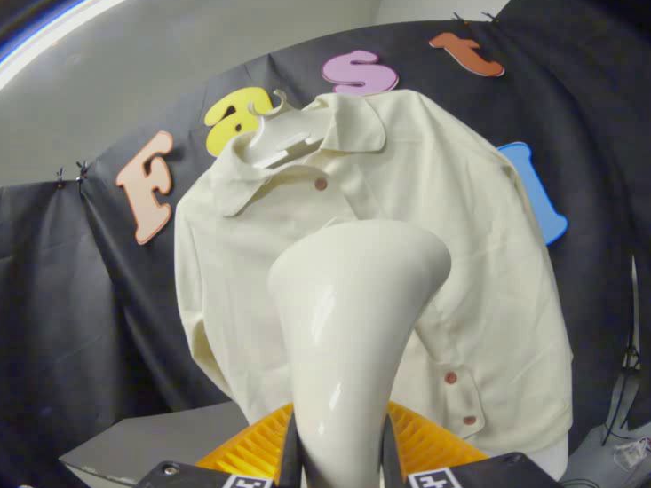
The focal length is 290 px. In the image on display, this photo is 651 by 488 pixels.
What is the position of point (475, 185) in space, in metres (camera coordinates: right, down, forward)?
(0.166, -0.080, 0.292)

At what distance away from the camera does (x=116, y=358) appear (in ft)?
2.16

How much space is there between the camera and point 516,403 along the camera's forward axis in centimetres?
23.1

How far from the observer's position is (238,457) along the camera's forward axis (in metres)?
0.07

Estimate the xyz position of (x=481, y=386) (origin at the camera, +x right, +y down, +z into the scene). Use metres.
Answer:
(0.168, 0.171, 0.244)

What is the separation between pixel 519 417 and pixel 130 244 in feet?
3.23

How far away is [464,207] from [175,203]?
2.263 feet

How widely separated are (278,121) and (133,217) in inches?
25.41

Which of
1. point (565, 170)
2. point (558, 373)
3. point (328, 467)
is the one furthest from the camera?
point (565, 170)

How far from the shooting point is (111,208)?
75.1 cm

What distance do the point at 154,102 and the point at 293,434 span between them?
44.82 inches

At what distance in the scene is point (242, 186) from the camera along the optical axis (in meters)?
0.32

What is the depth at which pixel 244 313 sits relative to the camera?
289 millimetres

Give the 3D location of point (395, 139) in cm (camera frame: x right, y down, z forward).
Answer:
(7.8, -14.2, 31.3)

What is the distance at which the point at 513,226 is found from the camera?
0.27 metres

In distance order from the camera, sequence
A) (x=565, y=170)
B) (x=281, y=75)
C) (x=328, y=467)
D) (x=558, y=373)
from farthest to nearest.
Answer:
(x=281, y=75), (x=565, y=170), (x=558, y=373), (x=328, y=467)

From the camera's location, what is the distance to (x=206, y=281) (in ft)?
1.00

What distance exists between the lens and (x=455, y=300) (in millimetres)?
259

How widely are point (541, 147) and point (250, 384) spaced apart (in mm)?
849

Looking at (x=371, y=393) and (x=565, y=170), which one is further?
(x=565, y=170)

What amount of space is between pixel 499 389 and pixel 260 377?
0.876ft

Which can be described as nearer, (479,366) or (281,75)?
(479,366)

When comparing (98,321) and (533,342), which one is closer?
(533,342)
